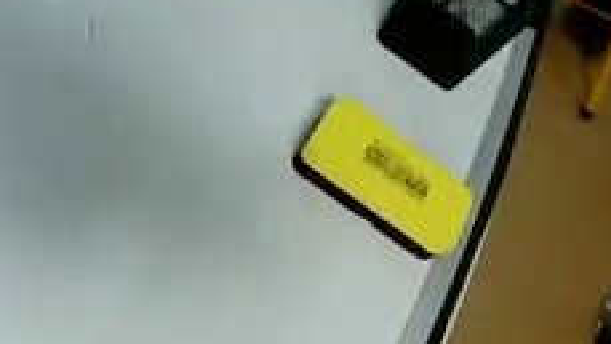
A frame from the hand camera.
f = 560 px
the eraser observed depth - 33 cm
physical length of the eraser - 11 cm
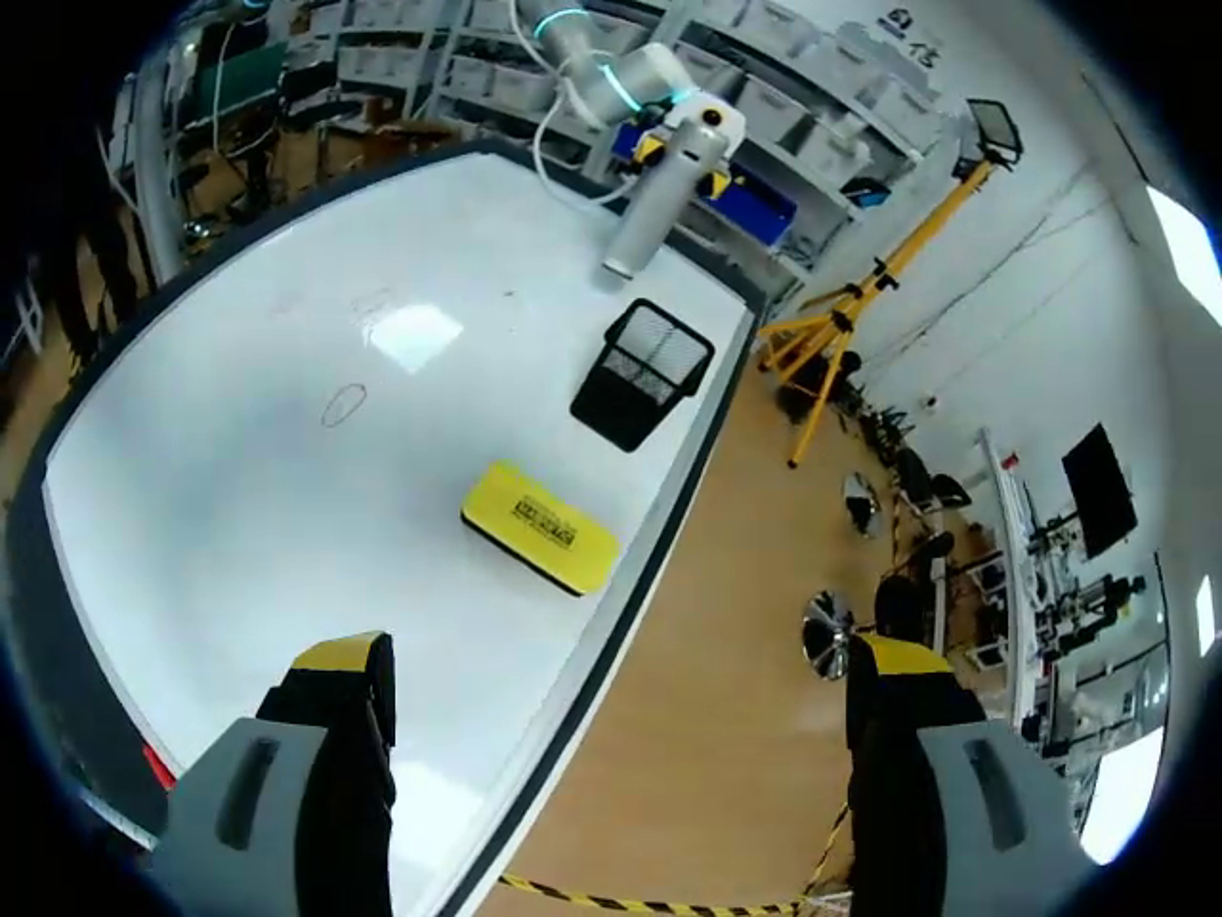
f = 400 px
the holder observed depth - 29 cm
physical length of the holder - 12 cm
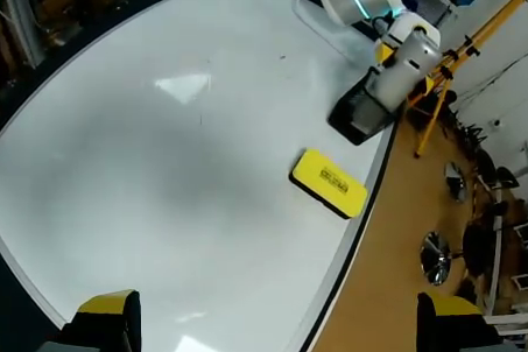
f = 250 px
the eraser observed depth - 33 cm
